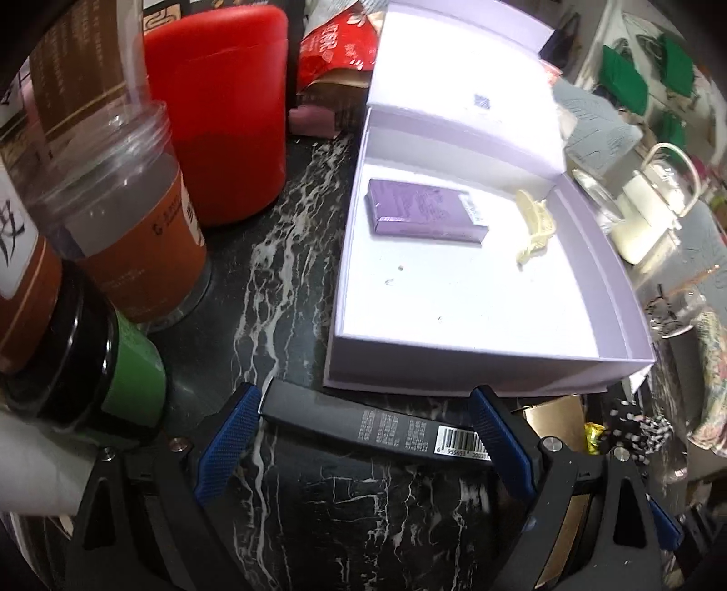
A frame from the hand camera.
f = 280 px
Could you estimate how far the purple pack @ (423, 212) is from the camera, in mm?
191 millimeters.
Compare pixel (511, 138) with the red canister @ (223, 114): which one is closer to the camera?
Pretty sure it's the red canister @ (223, 114).
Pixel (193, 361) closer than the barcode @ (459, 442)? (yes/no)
No.
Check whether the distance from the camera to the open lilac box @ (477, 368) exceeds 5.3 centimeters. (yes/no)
Yes.
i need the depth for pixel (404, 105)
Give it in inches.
Depth: 8.0 inches.
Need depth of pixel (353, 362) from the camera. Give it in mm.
Maybe 109 millimeters.
